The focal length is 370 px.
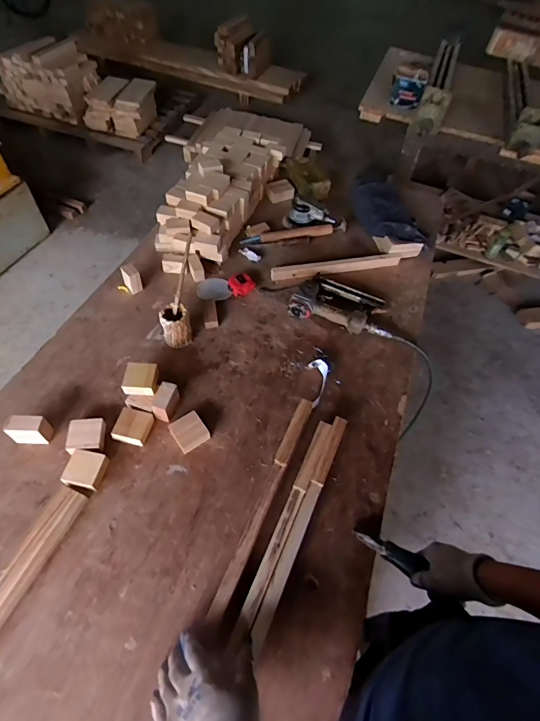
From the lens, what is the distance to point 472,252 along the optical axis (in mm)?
1741

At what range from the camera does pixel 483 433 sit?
152.6 centimetres

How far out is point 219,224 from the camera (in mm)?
1011

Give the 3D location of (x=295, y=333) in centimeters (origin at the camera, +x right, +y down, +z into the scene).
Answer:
(6.5, -6.9, 94.1)

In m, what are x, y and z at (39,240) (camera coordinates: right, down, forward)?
(-1.198, -0.620, 1.946)

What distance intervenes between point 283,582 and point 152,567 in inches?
8.72

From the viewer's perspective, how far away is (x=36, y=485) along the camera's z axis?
69.2cm

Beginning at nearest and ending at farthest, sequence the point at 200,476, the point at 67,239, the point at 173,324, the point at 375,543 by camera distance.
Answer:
the point at 375,543 < the point at 200,476 < the point at 173,324 < the point at 67,239

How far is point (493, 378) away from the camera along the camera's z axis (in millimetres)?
1599

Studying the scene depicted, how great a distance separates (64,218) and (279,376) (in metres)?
1.889

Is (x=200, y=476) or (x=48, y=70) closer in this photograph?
(x=200, y=476)

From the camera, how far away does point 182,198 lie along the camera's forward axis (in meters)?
1.017

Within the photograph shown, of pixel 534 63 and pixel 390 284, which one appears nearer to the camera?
pixel 390 284

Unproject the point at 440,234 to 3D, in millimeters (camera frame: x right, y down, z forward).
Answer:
(797, -586, 1752)

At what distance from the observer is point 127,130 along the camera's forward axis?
2.292 m

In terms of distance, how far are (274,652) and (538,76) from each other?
6.760 feet

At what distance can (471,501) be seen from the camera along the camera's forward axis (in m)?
1.398

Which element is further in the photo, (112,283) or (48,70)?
(48,70)

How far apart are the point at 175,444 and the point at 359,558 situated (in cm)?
40.1

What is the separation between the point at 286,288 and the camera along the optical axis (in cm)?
100.5

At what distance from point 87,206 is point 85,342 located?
1.641 metres

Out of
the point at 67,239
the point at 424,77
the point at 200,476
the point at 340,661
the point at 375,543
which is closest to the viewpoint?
the point at 340,661

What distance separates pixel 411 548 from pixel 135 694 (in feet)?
3.480
